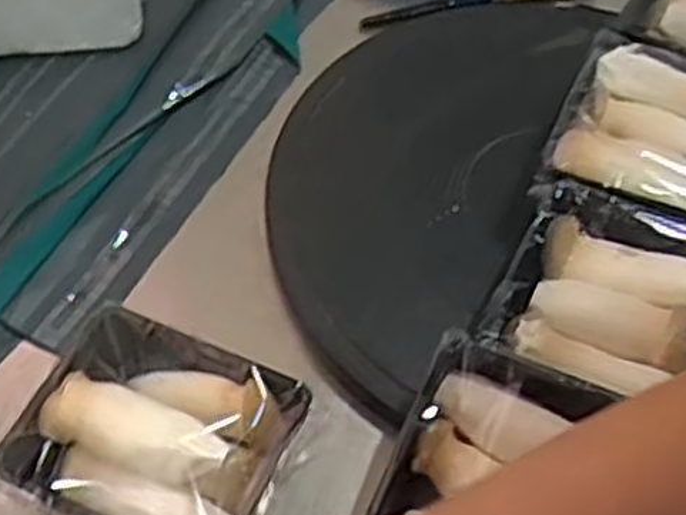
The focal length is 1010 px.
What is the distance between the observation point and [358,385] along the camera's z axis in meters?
0.619

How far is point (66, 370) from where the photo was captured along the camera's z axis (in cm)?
56.6

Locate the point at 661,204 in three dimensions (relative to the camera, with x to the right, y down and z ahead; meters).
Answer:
(0.197, -0.033, 0.626)

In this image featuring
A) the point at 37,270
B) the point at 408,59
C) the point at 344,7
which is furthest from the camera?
the point at 344,7

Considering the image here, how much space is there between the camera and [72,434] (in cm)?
54.9

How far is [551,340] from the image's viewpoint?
0.583m

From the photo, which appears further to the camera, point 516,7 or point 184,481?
point 516,7

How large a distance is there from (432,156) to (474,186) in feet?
0.118

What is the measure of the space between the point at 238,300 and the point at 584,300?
22.7 centimetres

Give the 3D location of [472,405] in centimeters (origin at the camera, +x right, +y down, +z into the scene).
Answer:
(7.2, 8.2, 56.0)

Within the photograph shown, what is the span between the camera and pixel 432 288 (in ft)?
2.160

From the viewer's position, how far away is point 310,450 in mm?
609

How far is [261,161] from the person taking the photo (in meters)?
0.728

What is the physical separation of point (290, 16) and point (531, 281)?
1.149ft

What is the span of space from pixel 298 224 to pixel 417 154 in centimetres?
10.4

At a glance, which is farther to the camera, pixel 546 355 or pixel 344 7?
pixel 344 7

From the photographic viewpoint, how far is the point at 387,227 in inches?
26.56

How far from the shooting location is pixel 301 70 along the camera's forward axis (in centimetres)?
80.0

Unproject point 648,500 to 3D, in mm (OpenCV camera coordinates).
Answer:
(122, 97, 403)

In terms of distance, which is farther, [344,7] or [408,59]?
[344,7]

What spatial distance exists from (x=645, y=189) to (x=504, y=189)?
10.3cm

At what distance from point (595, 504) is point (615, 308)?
21.8 cm

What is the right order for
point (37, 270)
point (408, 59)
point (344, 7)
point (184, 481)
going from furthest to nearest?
point (344, 7) → point (408, 59) → point (37, 270) → point (184, 481)
